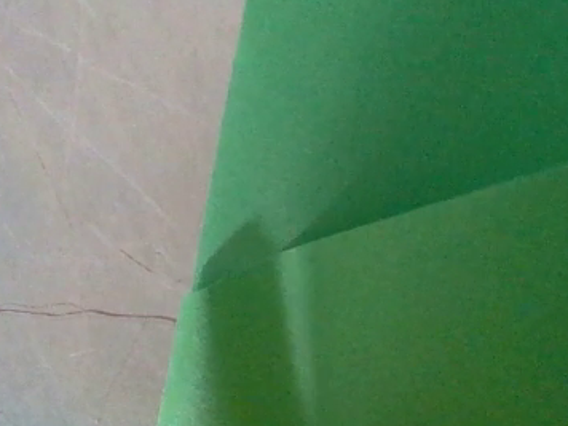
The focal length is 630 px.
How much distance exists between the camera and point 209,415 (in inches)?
3.47

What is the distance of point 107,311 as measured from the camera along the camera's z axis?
4.06 inches

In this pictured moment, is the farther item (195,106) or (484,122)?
(195,106)

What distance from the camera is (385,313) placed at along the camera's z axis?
0.069 meters

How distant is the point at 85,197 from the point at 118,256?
11 millimetres

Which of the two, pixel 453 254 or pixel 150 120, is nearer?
pixel 453 254

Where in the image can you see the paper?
[522,262]

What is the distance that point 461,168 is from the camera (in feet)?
0.208

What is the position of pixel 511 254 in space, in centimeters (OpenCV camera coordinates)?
(2.2, 0.4, 6.1)

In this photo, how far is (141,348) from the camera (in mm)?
101

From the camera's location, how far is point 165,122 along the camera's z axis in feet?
0.282

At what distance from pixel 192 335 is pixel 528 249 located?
48mm

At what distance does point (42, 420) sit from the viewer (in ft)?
0.408

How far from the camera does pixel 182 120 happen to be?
84mm

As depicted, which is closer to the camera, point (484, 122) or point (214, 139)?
point (484, 122)

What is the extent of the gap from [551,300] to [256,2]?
0.045 metres

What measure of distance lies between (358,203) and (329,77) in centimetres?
1.4

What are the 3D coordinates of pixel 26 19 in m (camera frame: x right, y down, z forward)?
(-0.038, -0.029, 0.096)
